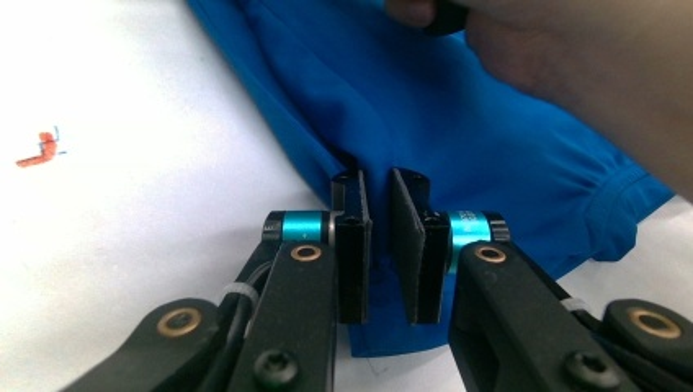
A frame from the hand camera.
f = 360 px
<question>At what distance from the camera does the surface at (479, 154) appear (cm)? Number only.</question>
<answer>14.6</answer>
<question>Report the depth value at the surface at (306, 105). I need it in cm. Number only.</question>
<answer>11.1</answer>
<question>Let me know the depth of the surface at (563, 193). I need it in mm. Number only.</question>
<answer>161</answer>
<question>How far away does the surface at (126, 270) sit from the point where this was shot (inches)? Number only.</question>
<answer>3.4</answer>
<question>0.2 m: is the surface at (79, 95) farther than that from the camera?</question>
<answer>no</answer>
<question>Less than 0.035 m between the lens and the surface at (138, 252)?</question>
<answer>no</answer>
